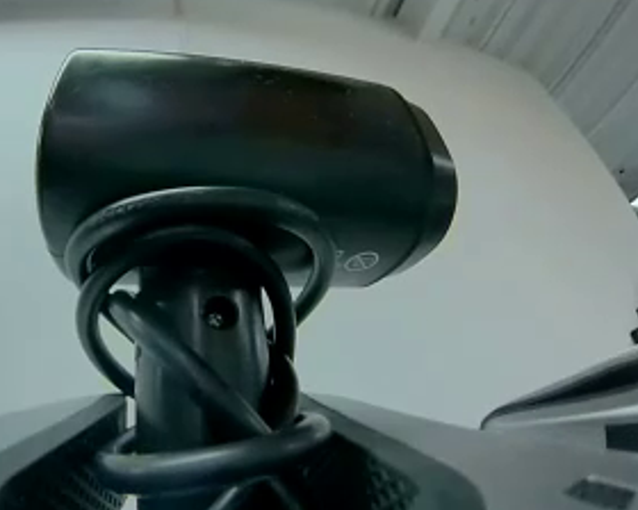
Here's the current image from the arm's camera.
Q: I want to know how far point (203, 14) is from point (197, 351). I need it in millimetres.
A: Close to 1182 millimetres.
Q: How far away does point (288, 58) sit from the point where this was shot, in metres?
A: About 0.913 metres.
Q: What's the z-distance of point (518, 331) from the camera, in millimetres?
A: About 701 millimetres from the camera.
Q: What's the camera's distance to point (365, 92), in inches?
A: 4.6 inches, roughly.
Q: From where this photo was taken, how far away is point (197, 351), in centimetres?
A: Depth: 8.6 centimetres.
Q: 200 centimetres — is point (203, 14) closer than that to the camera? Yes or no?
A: Yes.
